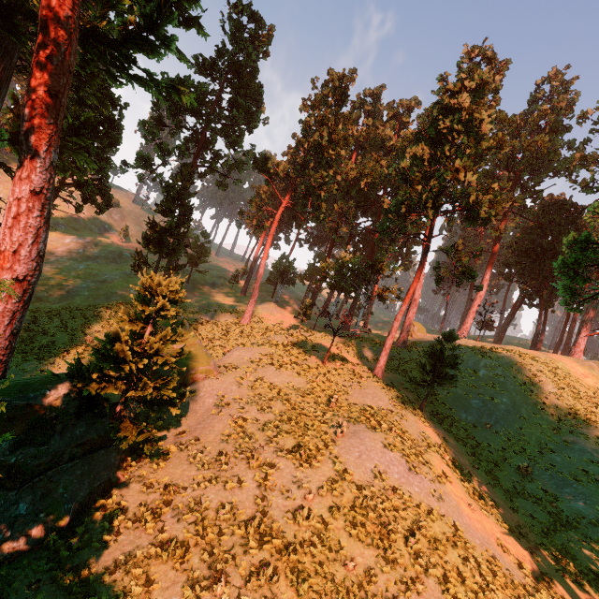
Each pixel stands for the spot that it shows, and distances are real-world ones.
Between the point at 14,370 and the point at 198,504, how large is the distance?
18.9 meters

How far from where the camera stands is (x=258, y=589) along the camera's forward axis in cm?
849

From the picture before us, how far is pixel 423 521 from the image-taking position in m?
11.1

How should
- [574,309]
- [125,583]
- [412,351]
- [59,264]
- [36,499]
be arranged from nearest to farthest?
[125,583]
[36,499]
[574,309]
[412,351]
[59,264]

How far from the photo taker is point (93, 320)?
2889cm

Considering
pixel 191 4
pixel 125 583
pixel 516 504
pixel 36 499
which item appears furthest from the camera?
pixel 191 4

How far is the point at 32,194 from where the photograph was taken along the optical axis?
37.7 feet

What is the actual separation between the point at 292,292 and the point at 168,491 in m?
62.2

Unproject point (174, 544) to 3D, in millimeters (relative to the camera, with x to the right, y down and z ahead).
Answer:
(-4038, 7910, 9680)

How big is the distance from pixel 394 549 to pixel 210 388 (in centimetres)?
1204

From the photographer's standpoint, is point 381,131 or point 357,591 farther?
point 381,131

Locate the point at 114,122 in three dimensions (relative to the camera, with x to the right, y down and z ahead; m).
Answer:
(-18.43, -17.68, 29.86)

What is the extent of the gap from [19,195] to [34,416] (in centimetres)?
822

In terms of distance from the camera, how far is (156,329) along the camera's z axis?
46.3 ft

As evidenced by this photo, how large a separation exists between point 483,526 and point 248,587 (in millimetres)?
10630

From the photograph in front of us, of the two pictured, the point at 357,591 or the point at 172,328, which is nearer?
the point at 357,591

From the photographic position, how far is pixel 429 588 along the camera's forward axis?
956 cm

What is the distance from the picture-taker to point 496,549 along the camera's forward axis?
1220cm

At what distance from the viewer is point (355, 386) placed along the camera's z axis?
20.0m

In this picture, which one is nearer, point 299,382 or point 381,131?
point 299,382

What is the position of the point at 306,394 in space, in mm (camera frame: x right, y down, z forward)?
(422, 5714, 18016)

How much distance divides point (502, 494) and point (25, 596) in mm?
21415

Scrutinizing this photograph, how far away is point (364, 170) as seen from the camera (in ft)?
133
